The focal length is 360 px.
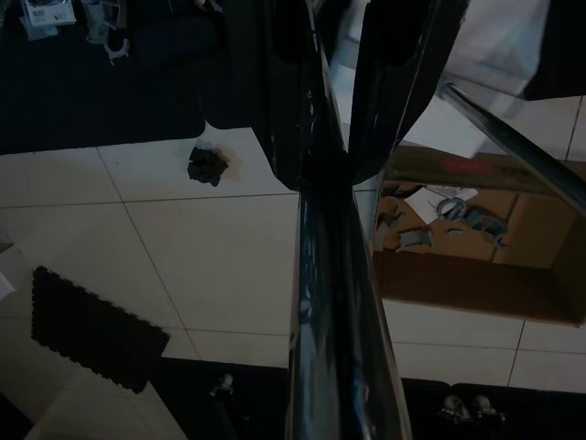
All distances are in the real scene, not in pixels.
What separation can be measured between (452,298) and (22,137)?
1.02 metres

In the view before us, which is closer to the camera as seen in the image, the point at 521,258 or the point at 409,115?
the point at 409,115

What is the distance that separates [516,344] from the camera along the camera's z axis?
92.1cm

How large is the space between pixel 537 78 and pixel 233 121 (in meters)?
0.54

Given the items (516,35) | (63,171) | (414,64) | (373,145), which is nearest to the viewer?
(414,64)

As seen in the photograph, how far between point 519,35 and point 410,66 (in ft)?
2.14

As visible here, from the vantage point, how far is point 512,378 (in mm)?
996

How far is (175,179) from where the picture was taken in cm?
83.6

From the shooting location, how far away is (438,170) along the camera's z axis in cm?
59.0

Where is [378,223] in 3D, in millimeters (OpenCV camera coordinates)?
(178, -4, 759)

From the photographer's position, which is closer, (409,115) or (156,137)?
(409,115)

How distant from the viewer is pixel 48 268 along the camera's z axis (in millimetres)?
1111

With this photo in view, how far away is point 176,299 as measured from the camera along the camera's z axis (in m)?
1.08

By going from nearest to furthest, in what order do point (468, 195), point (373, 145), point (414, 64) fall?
point (414, 64)
point (373, 145)
point (468, 195)

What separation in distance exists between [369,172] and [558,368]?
1.15 meters

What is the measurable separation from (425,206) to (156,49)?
23.31 inches

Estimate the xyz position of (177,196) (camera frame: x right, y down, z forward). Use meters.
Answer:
(-0.275, -0.068, 0.864)

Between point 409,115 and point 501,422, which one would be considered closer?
point 409,115

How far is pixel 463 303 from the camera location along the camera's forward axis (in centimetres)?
69.3

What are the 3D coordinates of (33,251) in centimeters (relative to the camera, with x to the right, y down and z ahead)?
(-77.7, 8.0, 108.0)

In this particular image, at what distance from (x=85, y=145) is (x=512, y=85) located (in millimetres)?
871

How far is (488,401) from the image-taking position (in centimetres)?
102.8

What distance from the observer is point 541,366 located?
3.114ft
